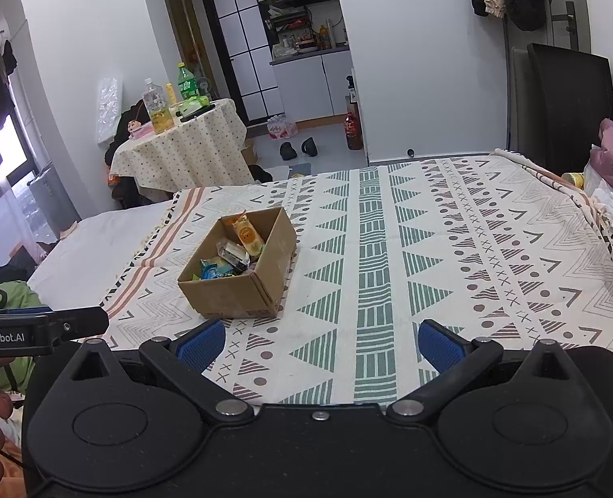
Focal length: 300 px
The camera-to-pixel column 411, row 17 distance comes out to 3.8ft.
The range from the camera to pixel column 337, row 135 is 8.1ft.
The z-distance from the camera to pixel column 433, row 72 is 4.4ft.
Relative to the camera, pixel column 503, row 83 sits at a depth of 4.2ft.
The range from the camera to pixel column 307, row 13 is 8.0ft.
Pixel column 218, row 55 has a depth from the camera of 9.4ft.
